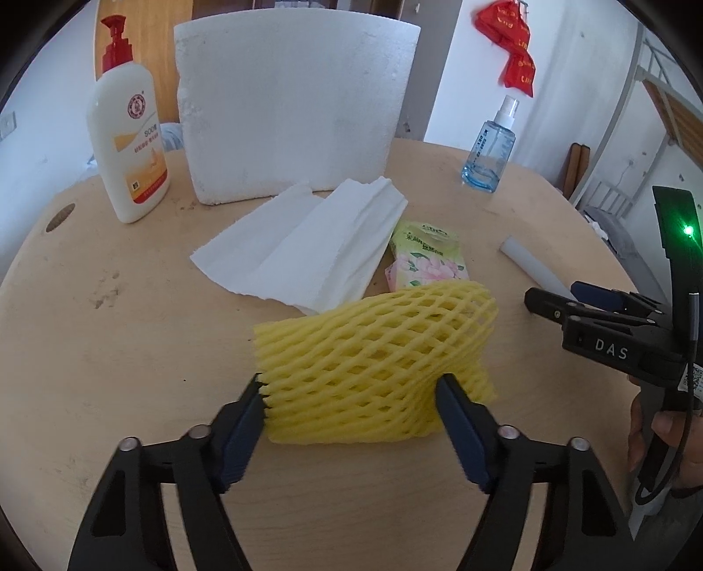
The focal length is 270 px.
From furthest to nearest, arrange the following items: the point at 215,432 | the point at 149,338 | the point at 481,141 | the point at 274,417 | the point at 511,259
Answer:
the point at 481,141
the point at 511,259
the point at 149,338
the point at 274,417
the point at 215,432

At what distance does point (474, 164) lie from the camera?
26.8 cm

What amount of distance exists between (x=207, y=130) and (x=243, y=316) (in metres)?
0.14

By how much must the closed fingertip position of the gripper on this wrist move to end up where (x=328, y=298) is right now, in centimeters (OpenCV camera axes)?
(-1.1, -3.8, 0.0)

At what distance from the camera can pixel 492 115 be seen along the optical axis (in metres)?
1.16

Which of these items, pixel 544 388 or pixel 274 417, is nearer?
pixel 274 417

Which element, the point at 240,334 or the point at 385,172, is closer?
the point at 240,334

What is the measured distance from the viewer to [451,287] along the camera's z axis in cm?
11.6

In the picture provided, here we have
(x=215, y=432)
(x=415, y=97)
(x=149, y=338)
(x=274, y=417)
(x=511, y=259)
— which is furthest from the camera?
(x=415, y=97)

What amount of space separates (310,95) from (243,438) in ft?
0.67

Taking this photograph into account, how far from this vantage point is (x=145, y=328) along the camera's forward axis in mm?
126

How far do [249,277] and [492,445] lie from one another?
147mm

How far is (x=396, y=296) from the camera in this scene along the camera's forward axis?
0.12 metres

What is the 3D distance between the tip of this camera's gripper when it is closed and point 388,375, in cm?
3.5

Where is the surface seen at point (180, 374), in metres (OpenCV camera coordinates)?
(-0.089, 0.036, 0.116)

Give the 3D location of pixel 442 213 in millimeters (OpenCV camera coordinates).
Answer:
(83, -85, 232)

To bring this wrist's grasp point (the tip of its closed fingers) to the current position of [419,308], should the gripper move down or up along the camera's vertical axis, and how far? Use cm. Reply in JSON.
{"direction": "up", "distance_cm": 3.3}

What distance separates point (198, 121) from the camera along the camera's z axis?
0.13 metres

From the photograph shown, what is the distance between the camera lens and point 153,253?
16.0cm

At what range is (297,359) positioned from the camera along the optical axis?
0.328ft

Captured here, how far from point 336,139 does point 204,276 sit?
14.2cm

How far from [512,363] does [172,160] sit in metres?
0.41

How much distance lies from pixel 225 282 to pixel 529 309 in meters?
0.21

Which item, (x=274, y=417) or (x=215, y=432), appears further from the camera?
(x=274, y=417)

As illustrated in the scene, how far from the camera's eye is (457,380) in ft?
0.33

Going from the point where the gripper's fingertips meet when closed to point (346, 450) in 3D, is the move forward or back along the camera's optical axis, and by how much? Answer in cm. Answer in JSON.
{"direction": "back", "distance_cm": 2.1}

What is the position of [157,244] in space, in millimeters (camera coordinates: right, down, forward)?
(-151, -47, 165)
